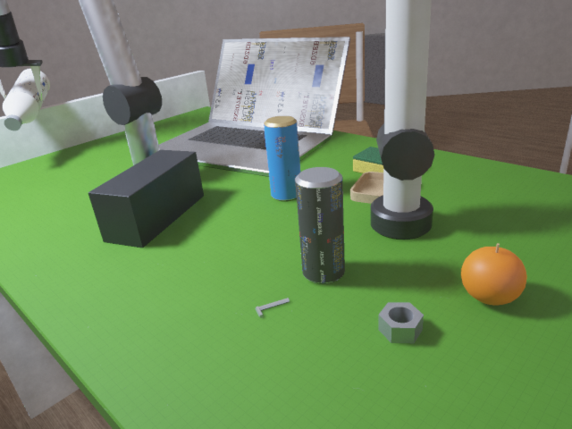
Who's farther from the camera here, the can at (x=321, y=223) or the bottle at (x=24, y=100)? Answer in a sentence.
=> That's the bottle.
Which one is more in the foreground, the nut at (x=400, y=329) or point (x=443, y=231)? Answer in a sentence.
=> The nut at (x=400, y=329) is the nearer one.
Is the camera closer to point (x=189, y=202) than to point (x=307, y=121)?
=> yes
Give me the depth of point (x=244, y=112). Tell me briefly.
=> 1136 mm from the camera.
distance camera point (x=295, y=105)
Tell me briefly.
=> Roughly 1066 mm.
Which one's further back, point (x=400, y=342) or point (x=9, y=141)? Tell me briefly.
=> Point (x=9, y=141), I'd say.
